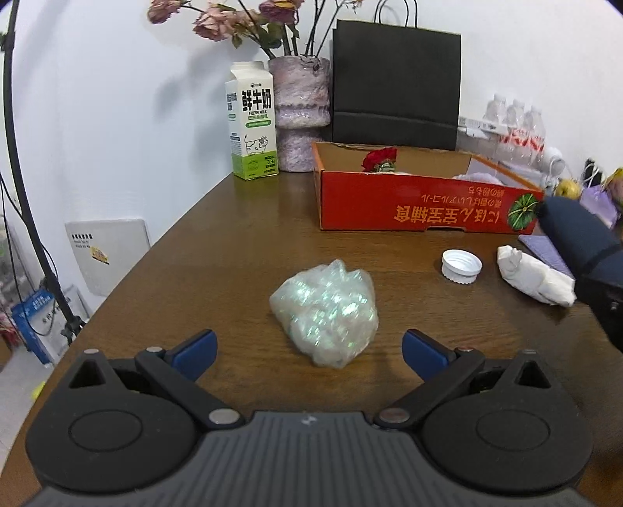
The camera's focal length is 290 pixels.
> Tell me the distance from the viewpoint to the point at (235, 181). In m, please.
0.523 m.
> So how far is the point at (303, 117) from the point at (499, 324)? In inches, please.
18.4 in.
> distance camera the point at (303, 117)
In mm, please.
497 mm.
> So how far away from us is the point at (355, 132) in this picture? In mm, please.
518 mm.
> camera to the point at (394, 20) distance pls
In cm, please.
46.5 cm.
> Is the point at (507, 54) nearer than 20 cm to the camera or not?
No.
